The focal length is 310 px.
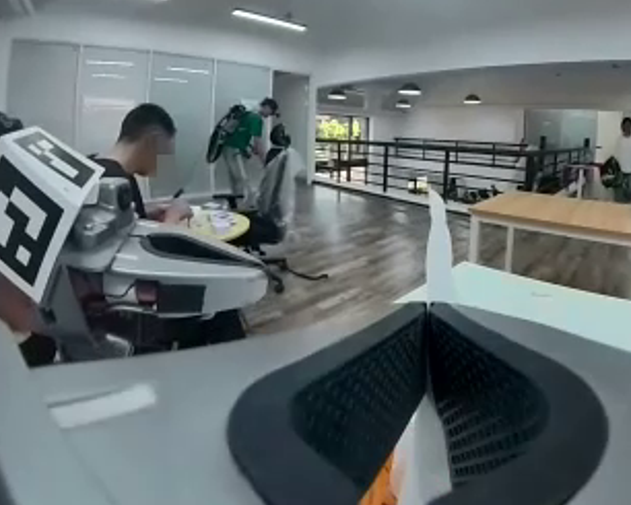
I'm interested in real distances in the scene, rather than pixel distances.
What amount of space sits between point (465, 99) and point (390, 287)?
12.195ft

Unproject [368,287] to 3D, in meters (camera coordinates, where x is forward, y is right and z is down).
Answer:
(2.325, 0.369, 0.261)

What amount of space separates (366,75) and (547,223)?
4.103 meters

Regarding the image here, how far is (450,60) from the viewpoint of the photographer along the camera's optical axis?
3090 millimetres

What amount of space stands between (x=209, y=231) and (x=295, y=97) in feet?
14.851

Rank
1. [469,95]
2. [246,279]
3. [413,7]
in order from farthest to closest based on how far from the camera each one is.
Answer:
[469,95]
[413,7]
[246,279]

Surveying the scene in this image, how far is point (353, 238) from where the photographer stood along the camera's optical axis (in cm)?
327.4

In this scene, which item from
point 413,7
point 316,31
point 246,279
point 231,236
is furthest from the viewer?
point 316,31

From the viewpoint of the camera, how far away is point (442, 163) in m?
4.419

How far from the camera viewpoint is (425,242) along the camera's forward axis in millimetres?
2990

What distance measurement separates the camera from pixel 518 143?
3.976 metres

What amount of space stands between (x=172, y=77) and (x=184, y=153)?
1.113 metres

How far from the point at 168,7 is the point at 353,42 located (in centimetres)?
293.2

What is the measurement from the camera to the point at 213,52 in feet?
14.179

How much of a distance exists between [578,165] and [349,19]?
14.508ft

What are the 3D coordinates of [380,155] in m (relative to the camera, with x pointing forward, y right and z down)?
(4.875, 1.006, -1.563)

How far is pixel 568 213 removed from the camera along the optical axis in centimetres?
125.2

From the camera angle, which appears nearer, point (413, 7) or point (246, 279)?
point (246, 279)

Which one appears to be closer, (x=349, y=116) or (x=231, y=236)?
(x=231, y=236)

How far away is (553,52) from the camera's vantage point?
2.053 meters

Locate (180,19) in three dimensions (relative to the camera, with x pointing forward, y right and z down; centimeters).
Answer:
(393.5, -228.4, -314.9)

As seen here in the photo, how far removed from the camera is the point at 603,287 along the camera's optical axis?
5.382ft
